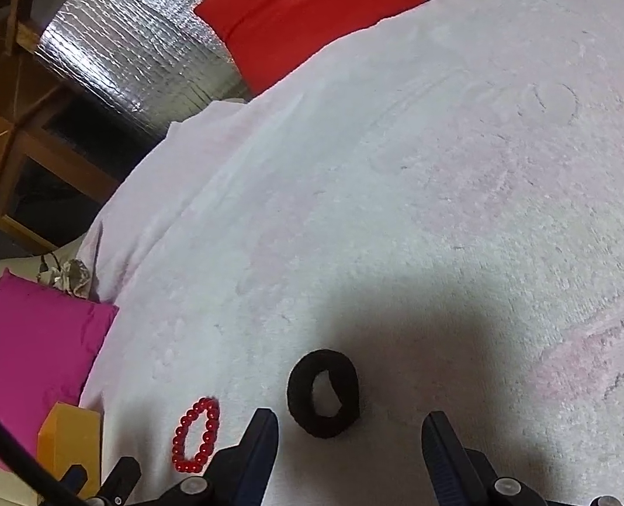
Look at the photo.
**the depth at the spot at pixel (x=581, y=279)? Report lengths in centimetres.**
~12 centimetres

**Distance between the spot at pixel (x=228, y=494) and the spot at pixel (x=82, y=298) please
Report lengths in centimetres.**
~69 centimetres

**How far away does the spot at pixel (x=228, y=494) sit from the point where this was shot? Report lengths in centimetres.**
~7 centimetres

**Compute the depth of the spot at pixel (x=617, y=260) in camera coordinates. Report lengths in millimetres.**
~115 millimetres

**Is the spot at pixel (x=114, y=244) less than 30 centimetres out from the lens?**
no

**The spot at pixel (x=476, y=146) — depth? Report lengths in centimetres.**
~21 centimetres

